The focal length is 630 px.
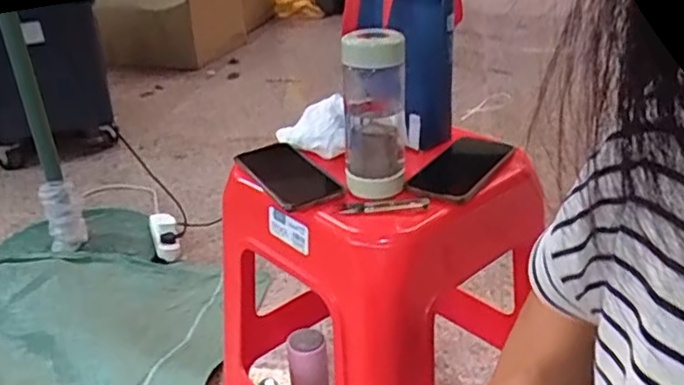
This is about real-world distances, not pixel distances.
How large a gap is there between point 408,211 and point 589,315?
0.309 metres

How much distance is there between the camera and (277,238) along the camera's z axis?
0.733 m

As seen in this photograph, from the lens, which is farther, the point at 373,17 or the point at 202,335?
the point at 202,335

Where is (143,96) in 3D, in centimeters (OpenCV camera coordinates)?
(-80.5, -38.8, 253.8)

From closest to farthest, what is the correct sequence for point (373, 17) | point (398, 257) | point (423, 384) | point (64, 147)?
point (398, 257) < point (423, 384) < point (373, 17) < point (64, 147)

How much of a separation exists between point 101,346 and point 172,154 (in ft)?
3.426

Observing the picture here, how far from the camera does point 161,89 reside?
8.645 ft

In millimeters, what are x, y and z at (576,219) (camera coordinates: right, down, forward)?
(121, 14, 323)

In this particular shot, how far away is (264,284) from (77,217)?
18.38 inches

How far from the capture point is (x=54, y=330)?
119.1 cm

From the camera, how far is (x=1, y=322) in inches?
48.71

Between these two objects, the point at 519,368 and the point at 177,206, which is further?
the point at 177,206

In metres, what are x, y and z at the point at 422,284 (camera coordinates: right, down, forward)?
(0.085, 0.098, 0.668)

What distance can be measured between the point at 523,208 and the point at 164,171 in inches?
58.97

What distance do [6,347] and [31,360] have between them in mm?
69

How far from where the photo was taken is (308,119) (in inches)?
32.70

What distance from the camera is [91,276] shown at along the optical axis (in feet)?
4.389

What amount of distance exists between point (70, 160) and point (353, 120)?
145.8 cm

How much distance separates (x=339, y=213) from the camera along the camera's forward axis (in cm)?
65.8

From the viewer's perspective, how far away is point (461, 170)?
0.795 metres

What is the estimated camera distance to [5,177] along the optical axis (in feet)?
6.158

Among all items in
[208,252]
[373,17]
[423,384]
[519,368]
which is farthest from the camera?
[208,252]

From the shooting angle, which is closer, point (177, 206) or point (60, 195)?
point (60, 195)
